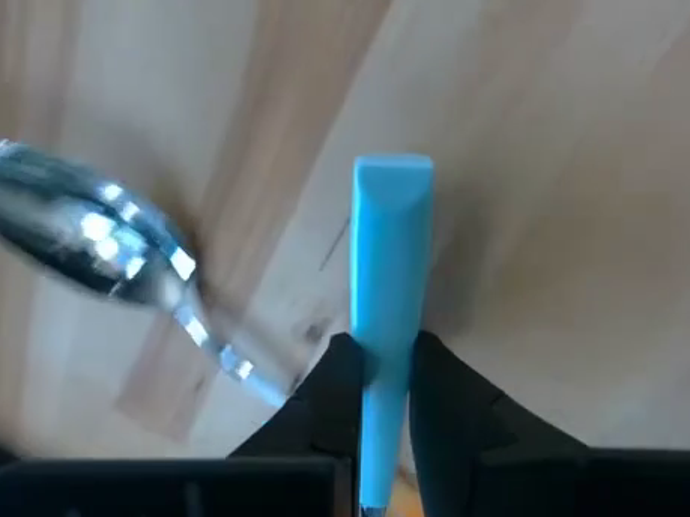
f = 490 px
Which direction must the silver spoon at (78, 223) be moved, horizontally, to be centred in the photograph?
right
Is the light-blue handle at (391, 178) positioned on the right or on the left of the silver spoon at (78, 223), as seen in the image?
right
Quick one: the light-blue handle at (391, 178) narrower than 25 millimeters? Answer yes or no.
yes
